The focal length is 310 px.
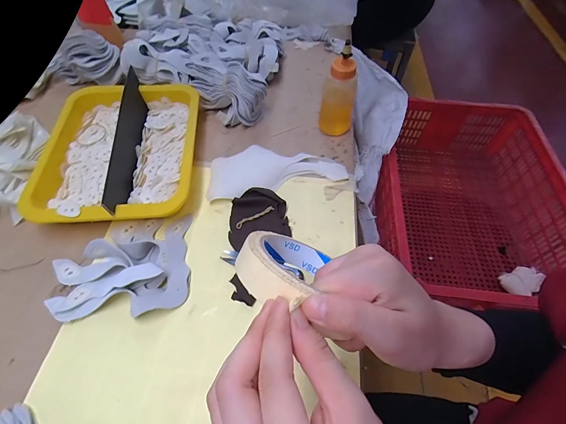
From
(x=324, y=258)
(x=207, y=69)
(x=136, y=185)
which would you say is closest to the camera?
(x=324, y=258)

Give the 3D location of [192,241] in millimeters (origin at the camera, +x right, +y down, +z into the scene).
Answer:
(-113, 37, 387)

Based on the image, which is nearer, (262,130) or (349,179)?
(349,179)

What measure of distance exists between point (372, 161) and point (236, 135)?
1.194ft

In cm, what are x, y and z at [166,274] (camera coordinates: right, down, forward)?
(-13.2, 7.1, 35.1)

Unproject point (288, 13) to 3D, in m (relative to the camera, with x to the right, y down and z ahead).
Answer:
(0.013, -0.472, 0.733)

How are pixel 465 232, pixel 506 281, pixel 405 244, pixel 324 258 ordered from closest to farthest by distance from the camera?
pixel 324 258, pixel 405 244, pixel 506 281, pixel 465 232

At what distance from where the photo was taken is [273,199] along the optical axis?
0.41 metres

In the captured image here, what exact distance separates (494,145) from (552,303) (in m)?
0.84

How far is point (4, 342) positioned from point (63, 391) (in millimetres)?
86

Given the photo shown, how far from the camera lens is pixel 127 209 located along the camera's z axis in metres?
0.36

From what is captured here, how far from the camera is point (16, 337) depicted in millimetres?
318

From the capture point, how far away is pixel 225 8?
0.71 m

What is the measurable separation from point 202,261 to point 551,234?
840 mm

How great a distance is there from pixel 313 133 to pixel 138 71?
31.6cm

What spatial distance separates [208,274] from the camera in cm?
36.2

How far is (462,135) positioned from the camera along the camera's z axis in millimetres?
983

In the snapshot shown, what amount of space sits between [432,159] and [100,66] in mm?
950

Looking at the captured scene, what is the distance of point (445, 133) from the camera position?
3.226 feet

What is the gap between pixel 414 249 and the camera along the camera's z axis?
32.14 inches

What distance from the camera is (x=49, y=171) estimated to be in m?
0.41

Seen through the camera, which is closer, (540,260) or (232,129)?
(232,129)

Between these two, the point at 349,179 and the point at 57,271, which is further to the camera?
the point at 349,179
